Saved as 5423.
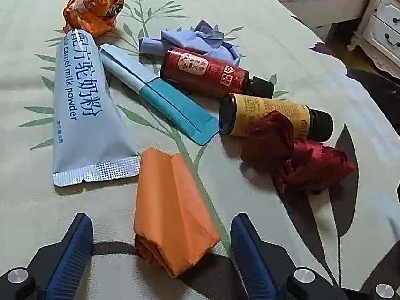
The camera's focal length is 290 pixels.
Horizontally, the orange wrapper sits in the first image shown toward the left.
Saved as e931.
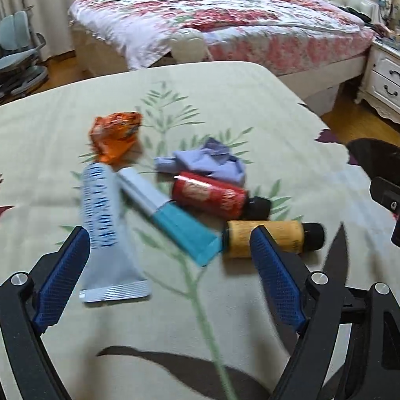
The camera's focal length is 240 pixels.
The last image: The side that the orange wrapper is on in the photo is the left.
